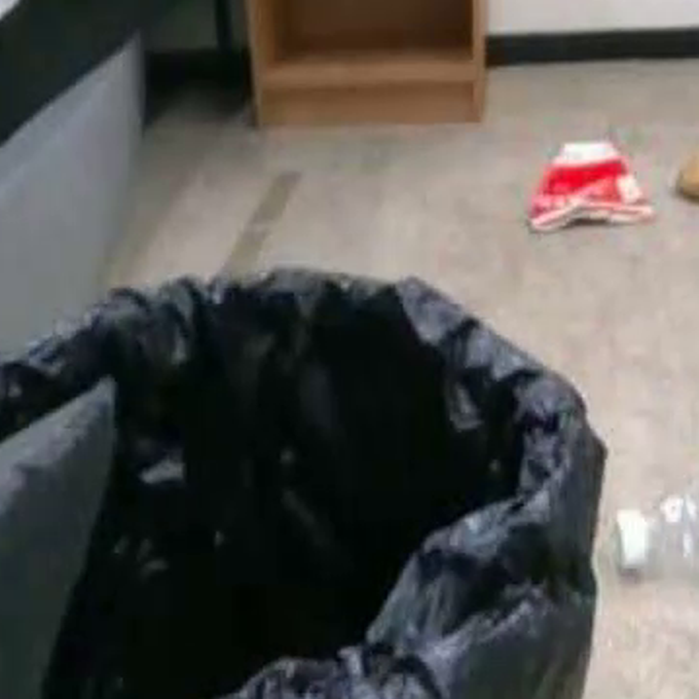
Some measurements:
Q: Please tell me the depth of the red-white snack bag as seen from the camera. (in meters) Number only.
A: 1.31
Q: How long is it, the red-white snack bag? (in meters) Number only.
A: 0.14
